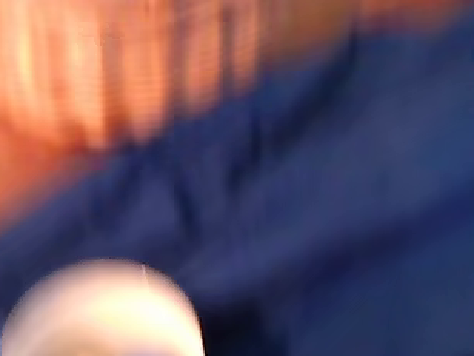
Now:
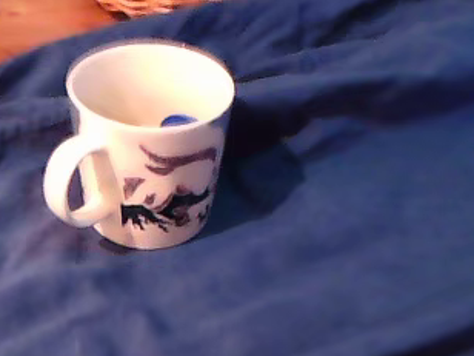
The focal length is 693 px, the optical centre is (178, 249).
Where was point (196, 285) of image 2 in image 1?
out of view
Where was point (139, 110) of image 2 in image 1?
[93, 350]
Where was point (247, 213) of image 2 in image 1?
out of view
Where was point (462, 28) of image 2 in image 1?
[441, 135]
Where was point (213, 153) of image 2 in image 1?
out of view
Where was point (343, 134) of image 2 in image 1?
[323, 296]
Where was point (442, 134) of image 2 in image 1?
[429, 266]
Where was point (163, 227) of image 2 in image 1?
out of view
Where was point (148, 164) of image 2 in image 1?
out of view
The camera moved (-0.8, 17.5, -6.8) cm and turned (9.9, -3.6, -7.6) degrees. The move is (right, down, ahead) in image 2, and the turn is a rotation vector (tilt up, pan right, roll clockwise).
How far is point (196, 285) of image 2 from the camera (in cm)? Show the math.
In image 1: out of view, so can't triangulate
Estimated depth ~ 35.0 cm
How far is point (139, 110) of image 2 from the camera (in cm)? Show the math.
In image 1: (93, 350)
Lens distortion: small
Corrected for the turn = (93, 350) rotated by (-9.9, 3.6, 7.6) degrees = (113, 465)
Shift in y = 465 - 110 = 355 px
Pixels from centre = 465 - 249 = 216 px
Depth = (focal length * move down - pixels from centre * move ahead) / shift = (693 * 17.5 - 216 * (-6.8)) / 355 = (12127.5 - (-1468.8)) / 355 = 13596.3 / 355 = 38.3 cm
